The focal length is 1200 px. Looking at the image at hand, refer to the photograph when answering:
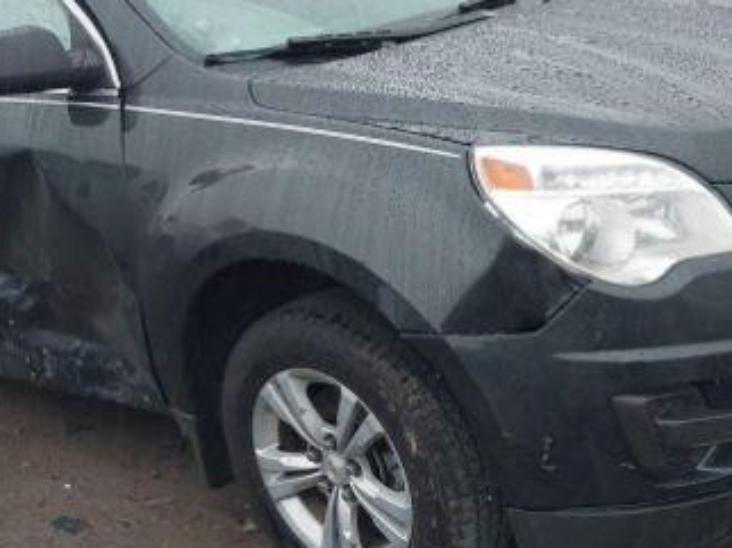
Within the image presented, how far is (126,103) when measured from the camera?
3029mm

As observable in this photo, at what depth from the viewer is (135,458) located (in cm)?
395

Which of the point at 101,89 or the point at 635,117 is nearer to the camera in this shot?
the point at 635,117

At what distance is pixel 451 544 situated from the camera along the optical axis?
8.39 feet

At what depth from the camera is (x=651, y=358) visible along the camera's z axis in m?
2.26

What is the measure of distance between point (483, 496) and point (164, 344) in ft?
3.16

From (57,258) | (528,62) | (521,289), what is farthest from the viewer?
(57,258)

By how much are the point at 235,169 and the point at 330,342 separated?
46 cm

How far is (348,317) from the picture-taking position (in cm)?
261

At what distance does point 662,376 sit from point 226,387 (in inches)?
44.9

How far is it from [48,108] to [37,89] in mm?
182

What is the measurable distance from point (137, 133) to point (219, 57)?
27 centimetres

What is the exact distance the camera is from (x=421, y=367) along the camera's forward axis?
2504 mm

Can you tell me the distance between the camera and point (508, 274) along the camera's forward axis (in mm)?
2302

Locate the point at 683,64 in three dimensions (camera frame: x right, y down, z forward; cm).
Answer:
(72, -47, 271)

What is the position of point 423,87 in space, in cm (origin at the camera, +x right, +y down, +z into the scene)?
(13, -41, 262)

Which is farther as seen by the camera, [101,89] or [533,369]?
[101,89]

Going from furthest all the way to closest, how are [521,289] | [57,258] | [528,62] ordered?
[57,258], [528,62], [521,289]

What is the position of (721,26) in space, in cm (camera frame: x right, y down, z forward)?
(91, -63, 306)

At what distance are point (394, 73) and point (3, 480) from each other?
6.83 feet

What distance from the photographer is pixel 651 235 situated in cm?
233

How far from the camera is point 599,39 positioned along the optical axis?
2.94 metres
